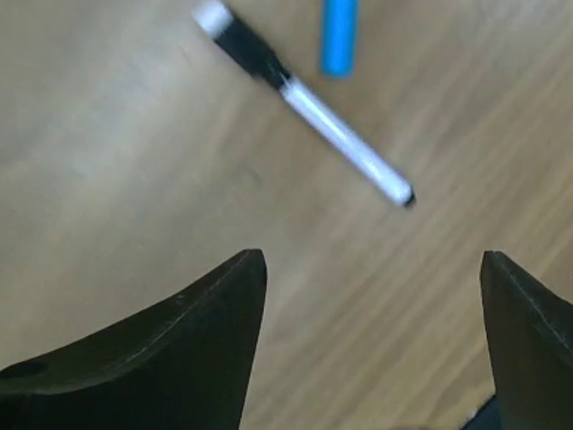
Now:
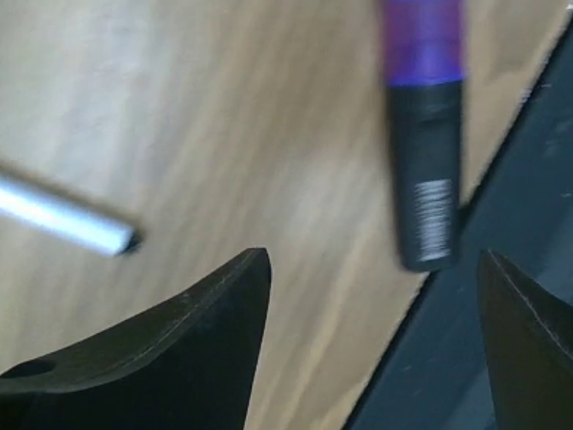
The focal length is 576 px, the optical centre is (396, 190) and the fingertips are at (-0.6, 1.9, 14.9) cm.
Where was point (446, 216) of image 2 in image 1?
out of view
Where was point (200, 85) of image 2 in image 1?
[497, 93]
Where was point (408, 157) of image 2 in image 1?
out of view
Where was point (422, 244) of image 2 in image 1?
out of view
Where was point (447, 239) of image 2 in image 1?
out of view
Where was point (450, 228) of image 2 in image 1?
out of view
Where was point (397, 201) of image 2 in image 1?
out of view
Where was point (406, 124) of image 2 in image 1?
out of view
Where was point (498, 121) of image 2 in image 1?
out of view
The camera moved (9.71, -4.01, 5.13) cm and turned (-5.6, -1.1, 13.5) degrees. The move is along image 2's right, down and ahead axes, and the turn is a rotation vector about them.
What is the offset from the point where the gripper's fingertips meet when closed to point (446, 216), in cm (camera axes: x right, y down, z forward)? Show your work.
Same point in image 1: out of view, so can't triangulate
Depth by eye ~ 20.8 cm
Right of the camera = (x - centre x) * depth / focal length = (446 - 396) * 20.8 / 576 = 1.8 cm
Down from the camera = (y - centre y) * depth / focal length = (216 - 190) * 20.8 / 576 = 0.9 cm
Offset = (right, down, depth) - fingertips = (1.8, 0.9, 20.8) - (-0.6, 1.9, 14.9) = (2.4, -1.0, 5.9) cm
Between the fingers? no
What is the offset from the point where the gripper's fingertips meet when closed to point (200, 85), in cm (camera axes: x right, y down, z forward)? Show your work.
Same point in image 1: (497, 93)
Lens distortion: small
Without the rotation = (497, 93) rotated by (5.6, 1.1, -13.5) degrees = (478, 11)
Parallax in x = 478 - 200 = 278 px
Pixels from centre = 478 - 396 = 82 px
Depth = (focal length * move right - pixels from centre * move ahead) / parallax = (576 * 9.71 - 82 * 5.13) / 278 = (5592.96 - 420.66) / 278 = 5172.3 / 278 = 18.6 cm
Right of the camera = (x - centre x) * depth / focal length = (200 - 396) * 18.6 / 576 = -6.3 cm
Down from the camera = (y - centre y) * depth / focal length = (85 - 190) * 18.6 / 576 = -3.4 cm
Offset = (right, down, depth) - fingertips = (-6.3, -3.4, 18.6) - (-0.6, 1.9, 14.9) = (-5.7, -5.3, 3.7) cm
Between the fingers? no
